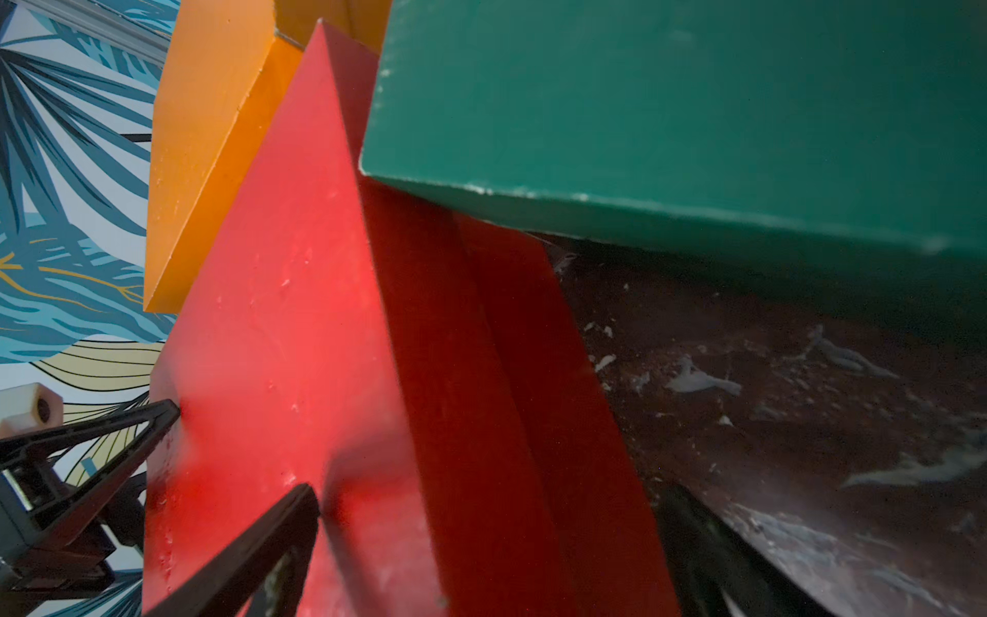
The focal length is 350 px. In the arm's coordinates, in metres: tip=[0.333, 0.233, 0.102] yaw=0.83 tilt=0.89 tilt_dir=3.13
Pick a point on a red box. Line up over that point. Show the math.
Red box: at (278, 321)
Spot straight below the gripper: (487, 501)
Offset right in the image: about -0.075 m
Offset up in the image: about 0.048 m
Image right, in the arm's axes = (cos(yaw), sin(yaw)) = (cos(0.83), sin(0.83)) = (0.675, 0.738)
Image up, in the arm's axes = (-sin(yaw), cos(yaw)) = (-0.738, 0.675)
Move = offset right * image right + offset up * image up = -0.075 * (0.675, 0.738) + 0.048 * (-0.738, 0.675) = (-0.086, -0.023) m
Target = tip + move = (0.333, 0.233) + (-0.086, -0.023) = (0.247, 0.210) m
Length of the move = sqrt((-0.086)^2 + (-0.023)^2) = 0.089 m
Lined up before moving (within 0.02 m)? 0.089 >= 0.02, so no
